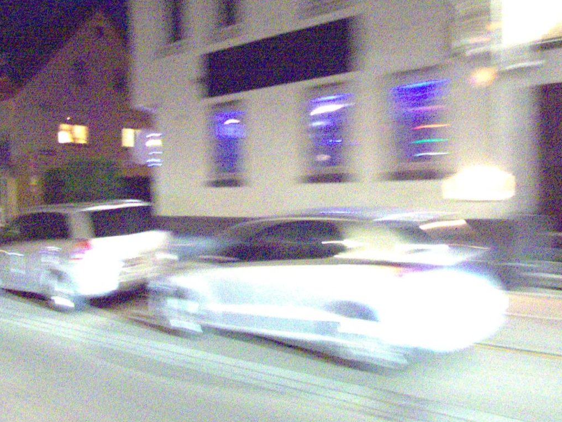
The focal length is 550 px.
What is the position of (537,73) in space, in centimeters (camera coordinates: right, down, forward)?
(390, -203, 855)

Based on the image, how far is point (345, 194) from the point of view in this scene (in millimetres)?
10295

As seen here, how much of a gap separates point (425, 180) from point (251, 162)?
12.9 feet

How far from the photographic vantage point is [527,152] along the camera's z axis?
334 inches

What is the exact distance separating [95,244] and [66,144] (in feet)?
71.9

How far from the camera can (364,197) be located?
1007 centimetres

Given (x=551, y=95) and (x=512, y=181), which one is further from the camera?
(x=551, y=95)

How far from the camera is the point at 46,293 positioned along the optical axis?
8462 mm

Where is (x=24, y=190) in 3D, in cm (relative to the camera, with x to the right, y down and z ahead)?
(-1232, -94, 2599)

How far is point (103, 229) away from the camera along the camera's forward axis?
8.01m

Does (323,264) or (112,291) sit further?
(112,291)

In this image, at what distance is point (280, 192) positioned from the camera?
36.8ft

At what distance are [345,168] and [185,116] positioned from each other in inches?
180

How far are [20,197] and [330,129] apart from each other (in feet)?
66.9

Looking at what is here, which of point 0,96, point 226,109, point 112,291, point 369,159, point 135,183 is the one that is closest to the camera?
point 112,291

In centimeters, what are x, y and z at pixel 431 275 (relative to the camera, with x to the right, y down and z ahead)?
(129, 54, 479)

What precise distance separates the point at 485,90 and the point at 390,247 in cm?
484

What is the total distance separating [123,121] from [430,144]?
24.2 metres

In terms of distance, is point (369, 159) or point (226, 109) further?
point (226, 109)

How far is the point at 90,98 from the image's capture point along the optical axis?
2884cm

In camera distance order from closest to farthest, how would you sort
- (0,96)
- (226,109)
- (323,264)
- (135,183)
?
(323,264) < (226,109) < (135,183) < (0,96)

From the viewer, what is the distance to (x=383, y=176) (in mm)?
9796

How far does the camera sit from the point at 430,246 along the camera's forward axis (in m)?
4.87
